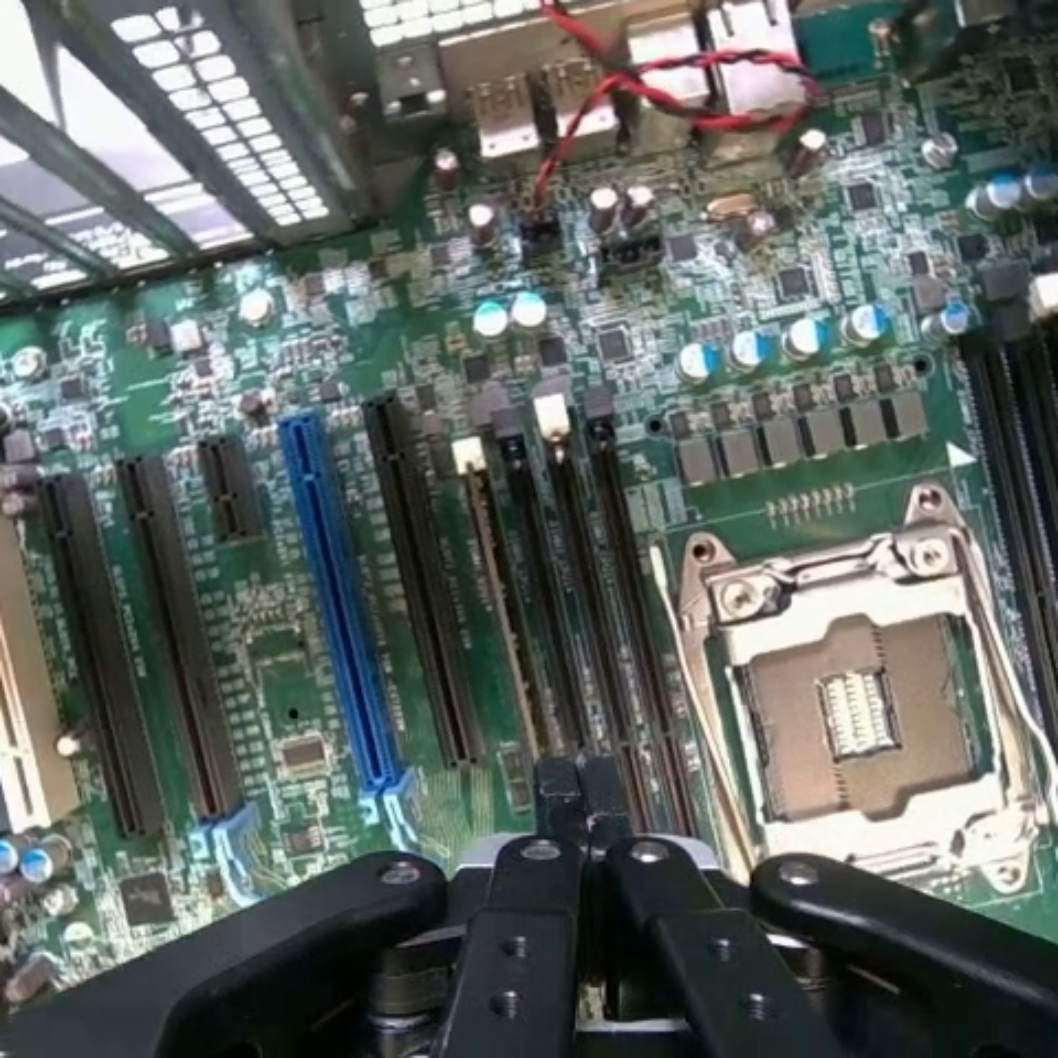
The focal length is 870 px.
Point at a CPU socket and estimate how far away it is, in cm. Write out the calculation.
Location: (858, 717)
Opposite edges: (738, 742), (1014, 673)
Apparent size = √((1014 - 738)² + (742 - 673)²) = 284 px
Actual size ≈ 7.0 cm
Distance from the camera = focal length · actual size / apparent size = 870 · 7.0 / 284 = 21.4 cm
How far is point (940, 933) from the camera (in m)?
0.09
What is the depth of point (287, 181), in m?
0.18
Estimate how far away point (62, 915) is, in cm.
21.6
